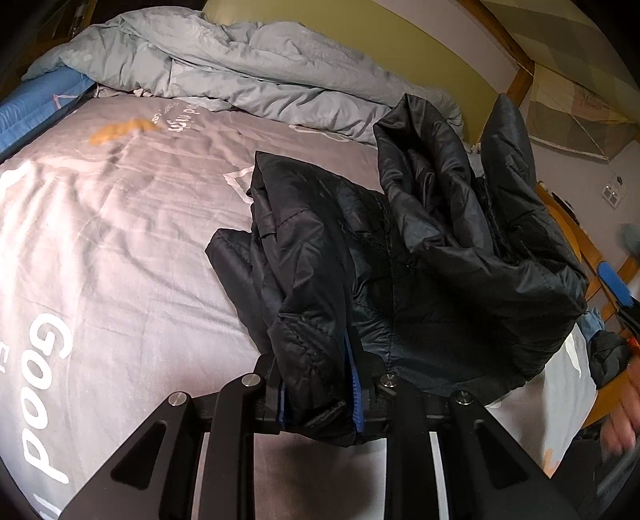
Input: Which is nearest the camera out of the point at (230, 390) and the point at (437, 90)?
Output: the point at (230, 390)
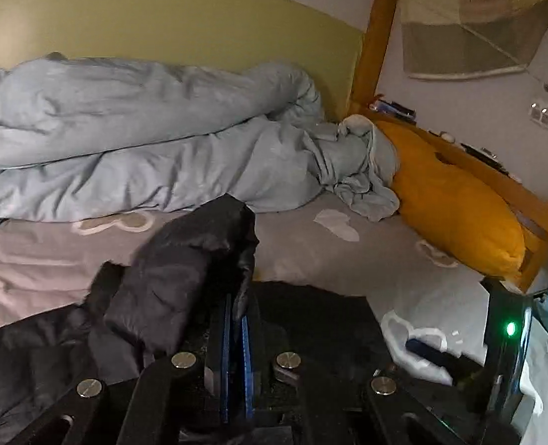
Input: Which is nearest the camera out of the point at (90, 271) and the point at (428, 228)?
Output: the point at (90, 271)
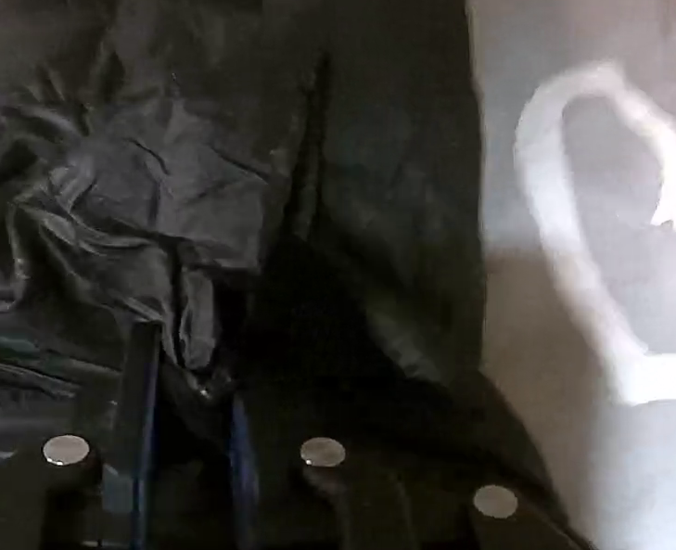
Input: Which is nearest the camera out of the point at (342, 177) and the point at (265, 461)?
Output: the point at (265, 461)
